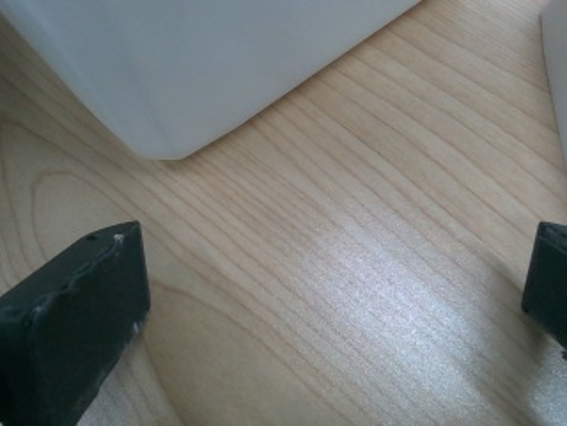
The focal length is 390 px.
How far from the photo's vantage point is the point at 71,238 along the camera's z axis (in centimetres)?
10.9

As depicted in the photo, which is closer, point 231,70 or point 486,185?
point 231,70

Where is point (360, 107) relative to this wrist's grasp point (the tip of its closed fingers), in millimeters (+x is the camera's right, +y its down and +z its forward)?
(11, -41, 13)

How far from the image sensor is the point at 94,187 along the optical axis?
4.57 inches

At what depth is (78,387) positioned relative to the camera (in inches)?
2.48

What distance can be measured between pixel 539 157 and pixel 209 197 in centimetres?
10.0

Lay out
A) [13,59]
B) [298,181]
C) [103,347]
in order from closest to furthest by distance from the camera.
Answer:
[103,347] < [298,181] < [13,59]

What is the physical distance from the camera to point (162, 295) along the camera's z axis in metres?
0.101

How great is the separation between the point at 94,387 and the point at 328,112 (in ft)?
0.317

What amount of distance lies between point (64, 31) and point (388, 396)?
96mm

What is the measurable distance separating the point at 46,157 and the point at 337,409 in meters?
0.111

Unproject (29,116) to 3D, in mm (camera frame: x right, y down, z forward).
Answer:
(-83, -32, 129)

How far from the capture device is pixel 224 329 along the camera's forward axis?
96 mm

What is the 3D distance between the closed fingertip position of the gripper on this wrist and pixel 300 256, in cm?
1.4

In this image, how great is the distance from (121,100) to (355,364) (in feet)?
0.255

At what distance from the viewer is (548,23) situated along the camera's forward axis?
0.434 ft

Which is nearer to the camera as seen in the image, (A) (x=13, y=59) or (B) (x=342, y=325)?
(B) (x=342, y=325)

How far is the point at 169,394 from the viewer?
90 millimetres

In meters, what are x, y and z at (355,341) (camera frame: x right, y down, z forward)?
(0.018, 0.031, 0.093)

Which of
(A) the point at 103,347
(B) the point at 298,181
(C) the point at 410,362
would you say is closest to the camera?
(A) the point at 103,347

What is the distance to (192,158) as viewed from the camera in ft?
0.388

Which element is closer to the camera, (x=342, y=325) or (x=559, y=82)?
(x=342, y=325)

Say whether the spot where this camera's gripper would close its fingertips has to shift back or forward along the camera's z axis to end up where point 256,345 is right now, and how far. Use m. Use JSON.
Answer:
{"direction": "back", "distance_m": 0.018}

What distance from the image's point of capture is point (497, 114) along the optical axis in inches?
4.77

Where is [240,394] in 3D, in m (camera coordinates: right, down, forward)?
(-0.010, 0.042, 0.089)

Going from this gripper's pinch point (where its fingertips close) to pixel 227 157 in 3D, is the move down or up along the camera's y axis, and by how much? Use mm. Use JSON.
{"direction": "up", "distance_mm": 23}

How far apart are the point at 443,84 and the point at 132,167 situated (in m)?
0.105
